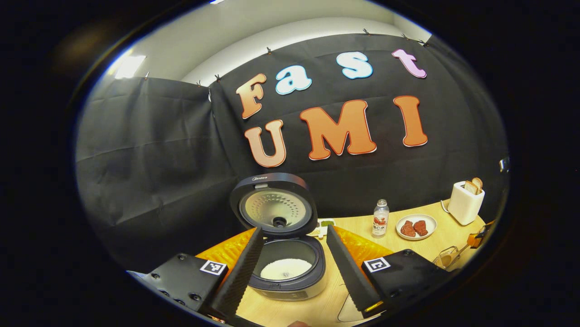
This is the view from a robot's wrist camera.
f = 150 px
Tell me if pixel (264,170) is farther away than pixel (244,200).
yep
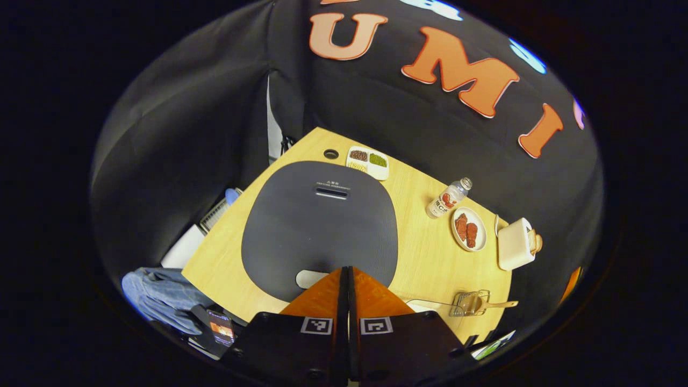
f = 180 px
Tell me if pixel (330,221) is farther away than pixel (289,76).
nope
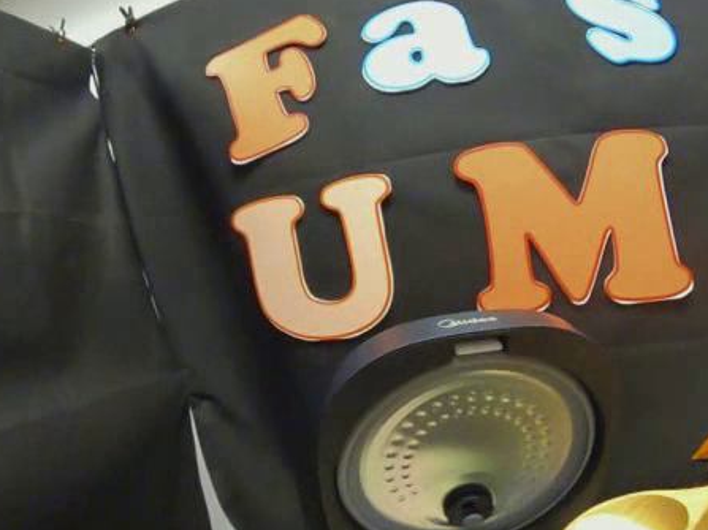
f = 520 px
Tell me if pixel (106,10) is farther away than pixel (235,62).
yep
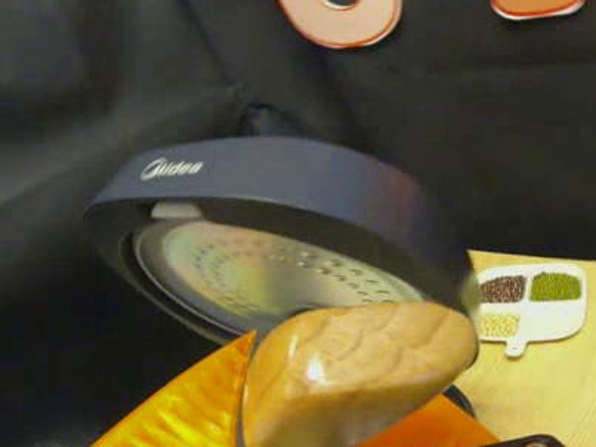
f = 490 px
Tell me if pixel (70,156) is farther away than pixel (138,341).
nope
